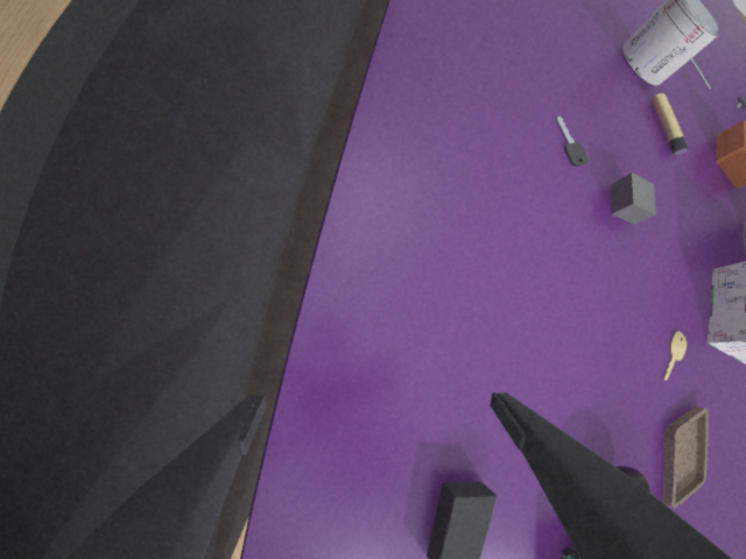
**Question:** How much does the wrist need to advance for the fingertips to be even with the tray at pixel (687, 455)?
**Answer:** Roughly 93 mm ahead of the tips.

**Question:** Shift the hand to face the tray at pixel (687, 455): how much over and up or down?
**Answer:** Needs 335 mm right and 156 mm down to point at the tray at pixel (687, 455).

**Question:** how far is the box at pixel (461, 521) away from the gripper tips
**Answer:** Looks like 152 mm.

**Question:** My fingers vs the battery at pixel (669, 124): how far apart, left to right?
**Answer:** For the battery at pixel (669, 124): 341 mm right.

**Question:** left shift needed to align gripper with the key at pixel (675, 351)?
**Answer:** no

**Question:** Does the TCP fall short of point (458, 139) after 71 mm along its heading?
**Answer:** yes

